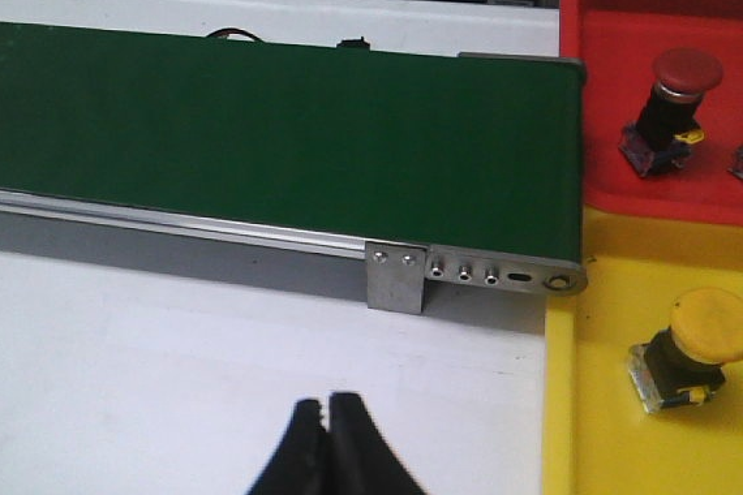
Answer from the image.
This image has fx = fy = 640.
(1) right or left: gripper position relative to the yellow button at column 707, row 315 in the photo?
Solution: Left
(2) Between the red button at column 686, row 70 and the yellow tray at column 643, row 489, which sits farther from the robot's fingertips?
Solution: The red button
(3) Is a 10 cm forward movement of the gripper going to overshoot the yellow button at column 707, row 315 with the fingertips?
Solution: No
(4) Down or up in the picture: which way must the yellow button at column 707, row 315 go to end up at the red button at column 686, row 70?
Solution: Up
